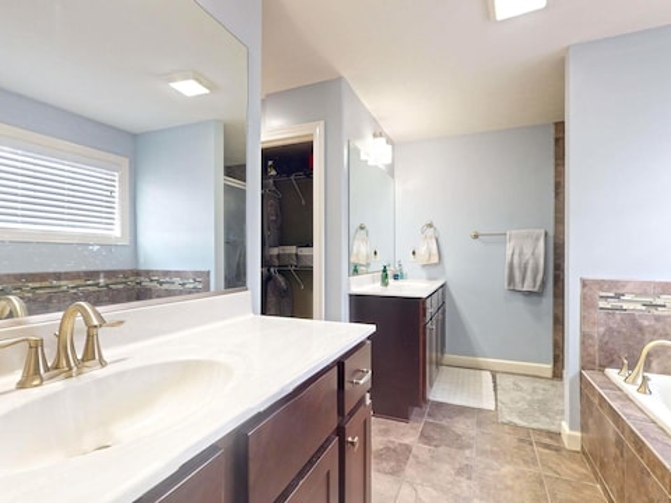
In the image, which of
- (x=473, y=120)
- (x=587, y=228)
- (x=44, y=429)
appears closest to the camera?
(x=44, y=429)

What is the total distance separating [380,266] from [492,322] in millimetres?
1176

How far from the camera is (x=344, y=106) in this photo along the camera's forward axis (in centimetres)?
214

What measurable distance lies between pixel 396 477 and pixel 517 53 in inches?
92.5

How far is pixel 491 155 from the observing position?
3.01 meters

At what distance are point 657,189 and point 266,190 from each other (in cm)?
260

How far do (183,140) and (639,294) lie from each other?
2238 millimetres

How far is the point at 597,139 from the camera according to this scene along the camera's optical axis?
5.67 feet

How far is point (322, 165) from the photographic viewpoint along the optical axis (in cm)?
212

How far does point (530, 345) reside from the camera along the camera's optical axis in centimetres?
286

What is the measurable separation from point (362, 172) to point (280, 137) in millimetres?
649

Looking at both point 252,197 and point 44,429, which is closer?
point 44,429

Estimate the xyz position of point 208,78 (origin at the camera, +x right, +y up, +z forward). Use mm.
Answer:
(-451, 621, 1203)

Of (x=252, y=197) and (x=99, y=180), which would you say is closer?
(x=99, y=180)

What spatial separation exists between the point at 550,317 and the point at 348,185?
2.14m

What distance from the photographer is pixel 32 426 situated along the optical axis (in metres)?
0.58

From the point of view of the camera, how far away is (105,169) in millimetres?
919

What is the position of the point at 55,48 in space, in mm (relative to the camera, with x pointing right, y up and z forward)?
(-663, 483, 808)

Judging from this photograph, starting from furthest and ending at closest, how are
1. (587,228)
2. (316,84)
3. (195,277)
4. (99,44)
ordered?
(316,84) > (587,228) > (195,277) > (99,44)

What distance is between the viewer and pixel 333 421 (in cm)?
86

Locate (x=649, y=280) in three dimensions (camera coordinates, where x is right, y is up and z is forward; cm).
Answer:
(163, -15, 165)

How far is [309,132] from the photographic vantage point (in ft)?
7.08

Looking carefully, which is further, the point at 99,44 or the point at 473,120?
the point at 473,120
